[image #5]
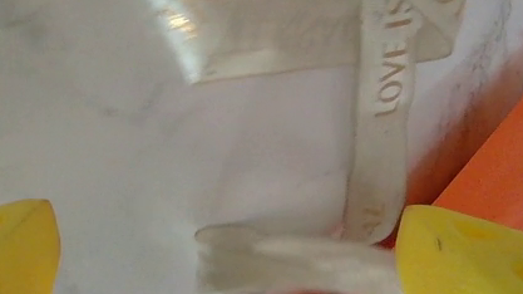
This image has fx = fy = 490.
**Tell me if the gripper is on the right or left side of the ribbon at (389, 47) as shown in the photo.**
Left

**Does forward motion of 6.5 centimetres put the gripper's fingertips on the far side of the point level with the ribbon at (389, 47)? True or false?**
False

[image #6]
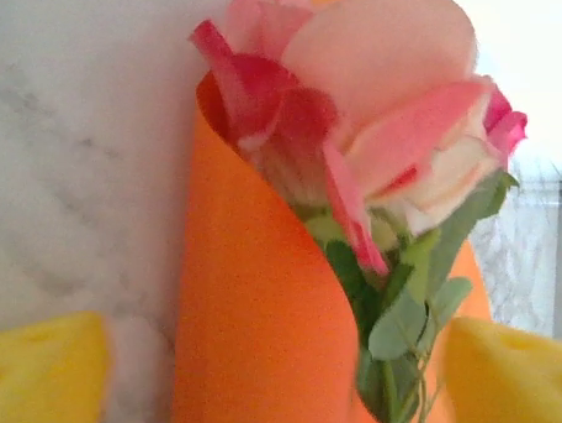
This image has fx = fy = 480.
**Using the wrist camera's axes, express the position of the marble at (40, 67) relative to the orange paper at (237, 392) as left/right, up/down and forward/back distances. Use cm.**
Left 3.7 centimetres; up 7.3 centimetres; back 2.2 centimetres

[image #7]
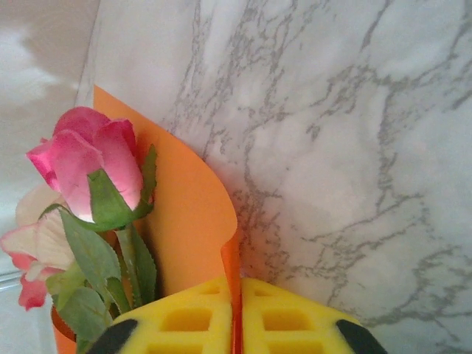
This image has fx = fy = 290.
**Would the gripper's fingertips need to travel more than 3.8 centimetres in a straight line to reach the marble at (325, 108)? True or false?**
True

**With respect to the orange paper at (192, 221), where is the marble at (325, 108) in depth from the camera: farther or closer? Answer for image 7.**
Closer

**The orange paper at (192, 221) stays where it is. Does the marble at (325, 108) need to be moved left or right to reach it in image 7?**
Left

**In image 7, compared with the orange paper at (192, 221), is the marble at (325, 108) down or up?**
Up

